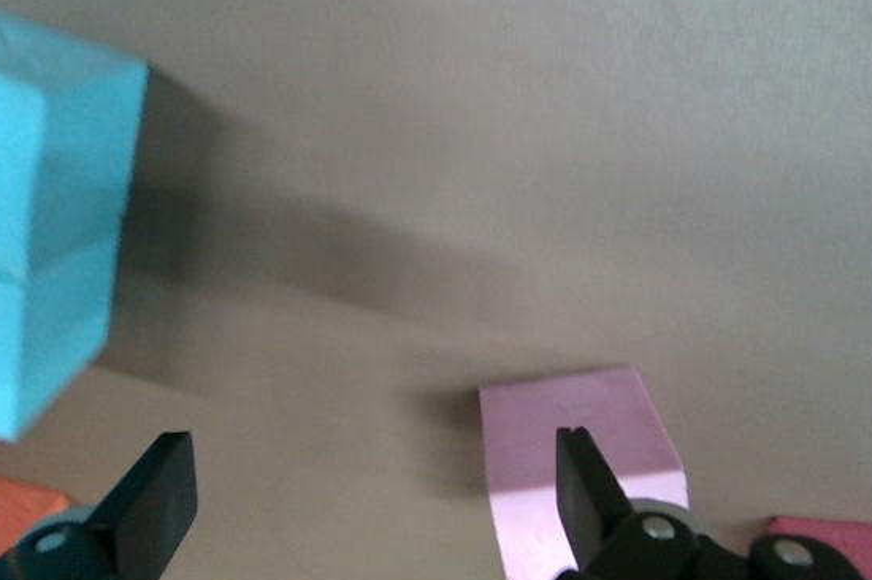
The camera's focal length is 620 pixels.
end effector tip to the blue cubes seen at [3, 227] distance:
11.8 cm.
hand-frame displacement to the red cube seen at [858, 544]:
19.9 cm right, 9.2 cm down and 8.3 cm forward.
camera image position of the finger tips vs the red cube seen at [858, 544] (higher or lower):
Higher.
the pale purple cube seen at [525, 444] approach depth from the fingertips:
5.0 cm.
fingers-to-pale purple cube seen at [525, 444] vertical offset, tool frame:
2.8 cm down.
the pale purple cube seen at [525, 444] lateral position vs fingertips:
5.0 cm right.
